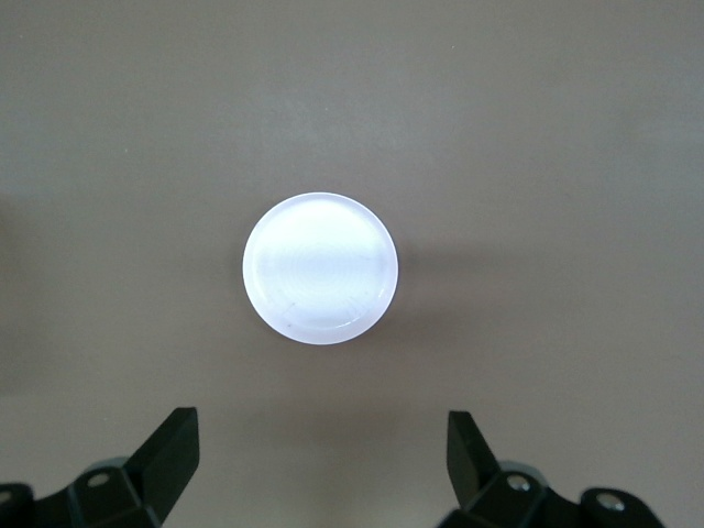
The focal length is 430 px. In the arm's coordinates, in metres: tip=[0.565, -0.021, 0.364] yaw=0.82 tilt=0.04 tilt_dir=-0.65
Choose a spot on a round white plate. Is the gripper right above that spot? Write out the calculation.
Round white plate: pixel (319, 263)
Spot straight below the gripper: (341, 270)
Gap right in the image ≈ -0.027 m
Gap up in the image ≈ 0.009 m
Image right, in the arm's axes = (cos(yaw), sin(yaw)) = (cos(0.82), sin(0.82)) = (0.682, 0.731)
Image up, in the arm's axes = (-sin(yaw), cos(yaw)) = (-0.731, 0.682)
Move = gap right * image right + gap up * image up = -0.027 * (0.682, 0.731) + 0.009 * (-0.731, 0.682) = (-0.025, -0.014) m
Goal = tip + move = (0.565, -0.021) + (-0.025, -0.014) = (0.540, -0.035) m
Distance to move = sqrt((-0.025)^2 + (-0.014)^2) = 0.029 m
Lined up (within 0.02 m)? 0.029 >= 0.02, so no
